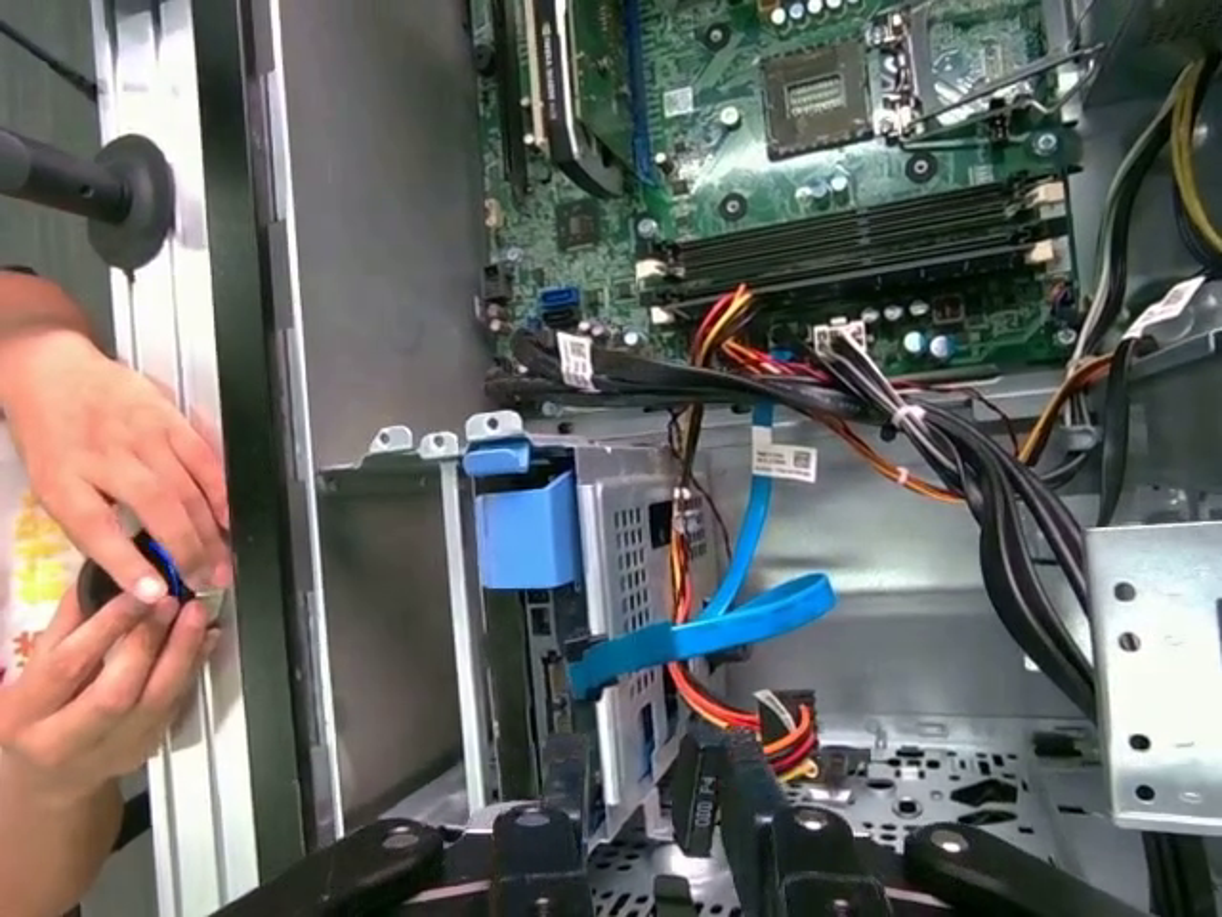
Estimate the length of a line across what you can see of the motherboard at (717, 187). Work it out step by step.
Actual span ≈ 24.4 cm
Edges: (485, 187), (1064, 187)
Span in pixels = 1064 − 485 = 579 px
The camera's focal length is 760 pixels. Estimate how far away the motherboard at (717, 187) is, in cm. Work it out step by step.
Depth = focal length × actual span ÷ span in pixels = 760 × 24.4 ÷ 579 = 32.0 cm
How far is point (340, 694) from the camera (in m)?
0.246
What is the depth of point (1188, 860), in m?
0.162
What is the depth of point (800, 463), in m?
0.273
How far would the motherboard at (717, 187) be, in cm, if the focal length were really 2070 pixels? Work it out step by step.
Depth = focal length × actual span ÷ span in pixels = 2070 × 24.4 ÷ 579 = 87.2 cm
